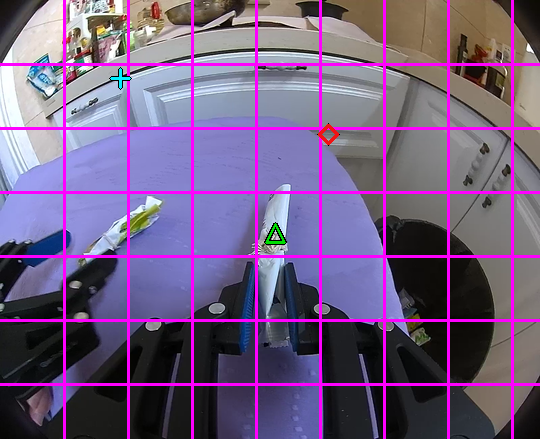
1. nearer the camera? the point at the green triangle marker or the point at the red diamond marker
the point at the green triangle marker
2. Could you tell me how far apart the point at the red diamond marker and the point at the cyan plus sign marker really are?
0.620 m
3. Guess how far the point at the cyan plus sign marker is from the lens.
0.355 m
